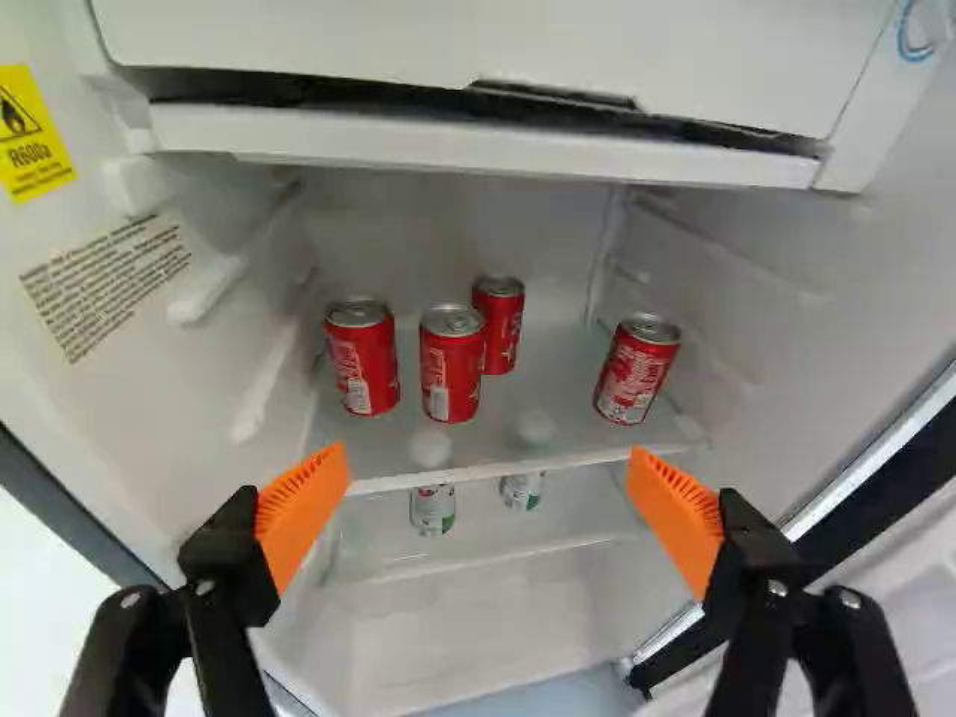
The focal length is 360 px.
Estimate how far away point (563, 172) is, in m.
0.179
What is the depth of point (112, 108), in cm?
12.7
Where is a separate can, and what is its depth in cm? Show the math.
Pixel: (640, 369)
Edge pixels: (611, 422), (656, 316)
Size in the image = √((656 − 611)² + (422 − 316)²) = 115 px
True size ≈ 11.2 cm
Distance = focal length × true size / size in the image = 360 × 11.2 / 115 = 35.1 cm
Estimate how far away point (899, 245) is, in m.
0.204
